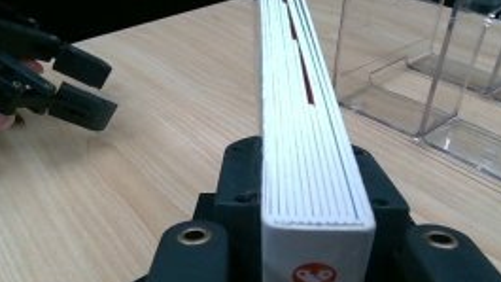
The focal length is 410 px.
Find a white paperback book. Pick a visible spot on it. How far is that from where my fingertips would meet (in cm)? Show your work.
Where the fingertips would meet: pixel (292, 184), depth ≈ 11.2 cm
White paperback book: pixel (310, 133), depth ≈ 8.5 cm
Ahead = object depth − fingertip depth = 8.5 − 11.2 = -2.7 cm
Right of the fingertips ≈ 0.2 cm
Down from the fingertips ≈ -1.2 cm
Straight-line distance = √(ahead² + right² + down²) = √((-2.7)² + 0.2² + (-1.2)²) = 3.0 cm
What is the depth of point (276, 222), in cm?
6.5
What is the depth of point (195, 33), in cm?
46.1
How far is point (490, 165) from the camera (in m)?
0.264
